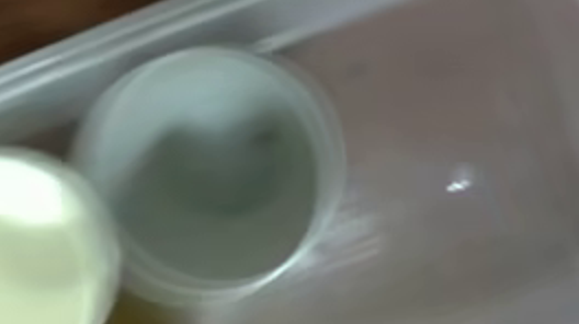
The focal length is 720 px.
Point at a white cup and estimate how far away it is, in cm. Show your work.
Location: (209, 143)
Endpoints: (169, 56), (264, 282)
Size in pixels = √((264 - 169)² + (282 - 56)²) = 245 px
True size ≈ 7.4 cm
Depth = focal length × true size / size in pixels = 720 × 7.4 / 245 = 21.7 cm
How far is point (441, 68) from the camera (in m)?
0.297
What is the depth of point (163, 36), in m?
0.213
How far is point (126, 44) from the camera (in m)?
0.212
